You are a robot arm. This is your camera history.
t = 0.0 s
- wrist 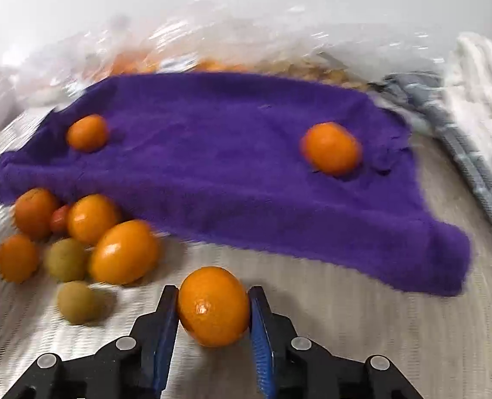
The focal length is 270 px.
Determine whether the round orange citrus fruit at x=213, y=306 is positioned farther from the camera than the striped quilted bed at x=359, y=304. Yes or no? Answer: No
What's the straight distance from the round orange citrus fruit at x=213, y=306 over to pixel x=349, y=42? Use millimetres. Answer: 350mm
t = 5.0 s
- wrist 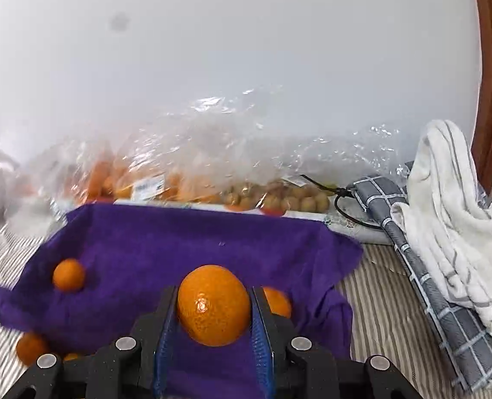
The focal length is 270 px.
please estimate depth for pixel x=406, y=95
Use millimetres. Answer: 387mm
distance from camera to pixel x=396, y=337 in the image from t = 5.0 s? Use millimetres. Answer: 207mm
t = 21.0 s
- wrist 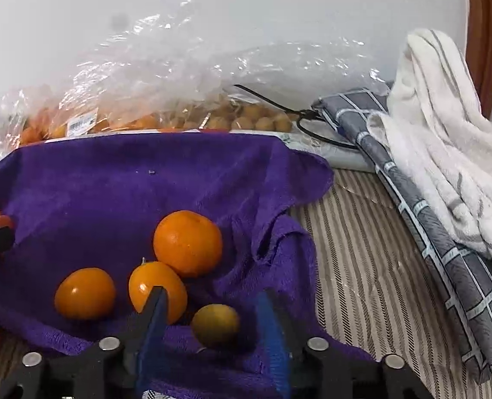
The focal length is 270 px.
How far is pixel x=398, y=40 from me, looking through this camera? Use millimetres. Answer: 275mm
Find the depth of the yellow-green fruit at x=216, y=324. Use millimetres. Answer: 118mm
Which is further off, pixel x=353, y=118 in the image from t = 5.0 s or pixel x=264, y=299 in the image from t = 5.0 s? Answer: Pixel x=353, y=118 in the image from t = 5.0 s
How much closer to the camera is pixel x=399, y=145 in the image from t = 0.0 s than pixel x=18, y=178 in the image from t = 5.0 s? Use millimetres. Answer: 150mm
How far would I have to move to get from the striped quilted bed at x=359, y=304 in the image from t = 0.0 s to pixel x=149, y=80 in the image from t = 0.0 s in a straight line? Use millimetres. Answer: 323mm
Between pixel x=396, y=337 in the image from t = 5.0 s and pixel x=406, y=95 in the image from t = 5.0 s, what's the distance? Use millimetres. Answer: 392mm
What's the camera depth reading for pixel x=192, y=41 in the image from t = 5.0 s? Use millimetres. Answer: 378mm
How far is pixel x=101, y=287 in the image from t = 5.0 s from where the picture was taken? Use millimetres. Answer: 252mm
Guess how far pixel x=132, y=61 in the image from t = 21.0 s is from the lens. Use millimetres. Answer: 306mm
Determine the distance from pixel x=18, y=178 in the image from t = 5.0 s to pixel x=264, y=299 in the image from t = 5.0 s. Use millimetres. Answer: 471mm
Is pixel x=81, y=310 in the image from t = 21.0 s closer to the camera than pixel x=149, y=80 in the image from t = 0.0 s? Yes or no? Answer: Yes
